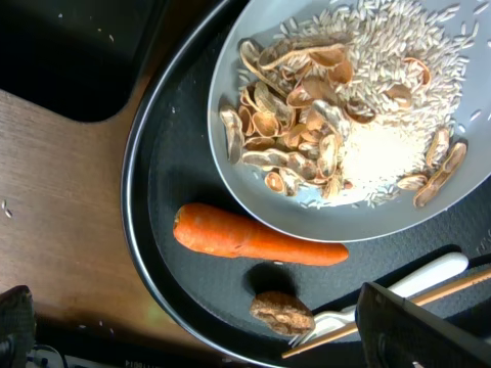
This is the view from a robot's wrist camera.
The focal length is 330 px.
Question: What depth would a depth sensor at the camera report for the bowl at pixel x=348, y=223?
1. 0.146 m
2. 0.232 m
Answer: 2

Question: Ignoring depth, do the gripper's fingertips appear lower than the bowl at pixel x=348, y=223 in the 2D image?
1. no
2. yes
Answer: 2

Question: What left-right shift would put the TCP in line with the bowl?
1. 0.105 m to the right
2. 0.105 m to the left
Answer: 1

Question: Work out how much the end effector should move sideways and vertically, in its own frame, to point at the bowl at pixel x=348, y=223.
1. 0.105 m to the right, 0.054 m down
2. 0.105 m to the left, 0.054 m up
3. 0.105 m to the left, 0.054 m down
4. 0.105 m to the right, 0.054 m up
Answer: 1

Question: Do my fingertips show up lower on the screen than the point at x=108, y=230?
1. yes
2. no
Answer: 1

